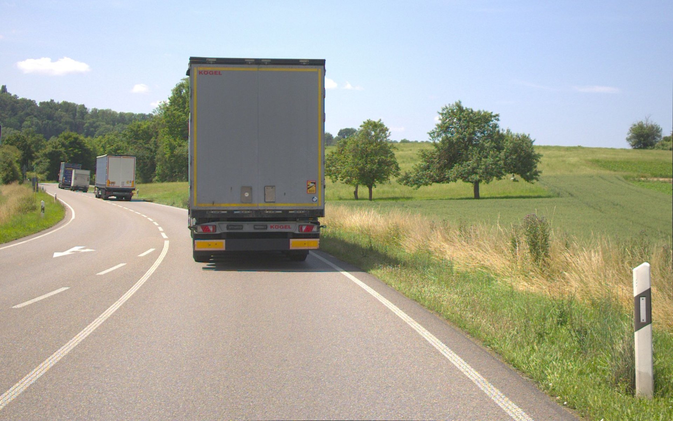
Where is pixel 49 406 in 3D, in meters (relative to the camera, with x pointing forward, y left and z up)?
(8.52, 2.02, -1.41)

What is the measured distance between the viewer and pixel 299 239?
2284 cm

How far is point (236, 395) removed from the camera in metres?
9.01

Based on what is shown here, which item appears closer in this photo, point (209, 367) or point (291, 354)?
point (209, 367)

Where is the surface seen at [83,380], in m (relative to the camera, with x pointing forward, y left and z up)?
(9.66, 2.02, -1.39)

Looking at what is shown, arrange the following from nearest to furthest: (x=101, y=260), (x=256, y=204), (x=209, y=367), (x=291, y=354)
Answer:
1. (x=209, y=367)
2. (x=291, y=354)
3. (x=256, y=204)
4. (x=101, y=260)

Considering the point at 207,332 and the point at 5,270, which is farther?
the point at 5,270

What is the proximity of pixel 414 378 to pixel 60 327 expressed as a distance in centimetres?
514

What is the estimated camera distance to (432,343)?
12.0 m

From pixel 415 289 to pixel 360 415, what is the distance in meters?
9.98

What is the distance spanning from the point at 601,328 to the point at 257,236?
12.6 meters

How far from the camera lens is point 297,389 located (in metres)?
9.18

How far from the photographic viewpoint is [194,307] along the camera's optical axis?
1561 cm

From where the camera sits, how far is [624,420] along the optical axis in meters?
7.71

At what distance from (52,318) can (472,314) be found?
493cm

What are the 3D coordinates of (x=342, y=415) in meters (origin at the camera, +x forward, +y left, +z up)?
(8.14, -0.06, -1.41)

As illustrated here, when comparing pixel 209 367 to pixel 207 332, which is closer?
pixel 209 367

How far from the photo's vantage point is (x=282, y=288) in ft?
61.8

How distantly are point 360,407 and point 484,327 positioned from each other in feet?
15.1

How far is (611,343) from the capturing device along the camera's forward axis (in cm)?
1063

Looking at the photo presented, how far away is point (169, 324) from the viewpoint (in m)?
13.6

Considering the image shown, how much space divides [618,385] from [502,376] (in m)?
1.19

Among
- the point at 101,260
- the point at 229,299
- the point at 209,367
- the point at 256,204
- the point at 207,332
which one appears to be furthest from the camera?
the point at 101,260
